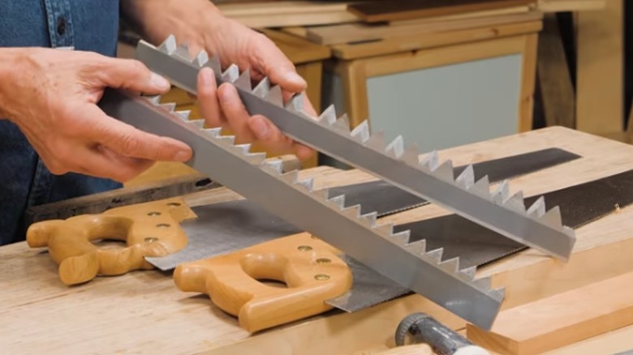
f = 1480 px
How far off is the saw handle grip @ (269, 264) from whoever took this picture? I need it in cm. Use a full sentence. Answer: Along the camera's viewing axis, the saw handle grip @ (269, 264) is 149 cm out.
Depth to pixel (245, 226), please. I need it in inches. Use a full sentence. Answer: Relative to the camera, pixel (245, 226) sits at a depth of 64 in.
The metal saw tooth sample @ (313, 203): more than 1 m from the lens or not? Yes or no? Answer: yes
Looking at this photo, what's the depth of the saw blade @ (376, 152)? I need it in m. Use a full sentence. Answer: The saw blade @ (376, 152) appears at a camera distance of 1.49 m.
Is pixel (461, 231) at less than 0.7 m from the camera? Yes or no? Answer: no
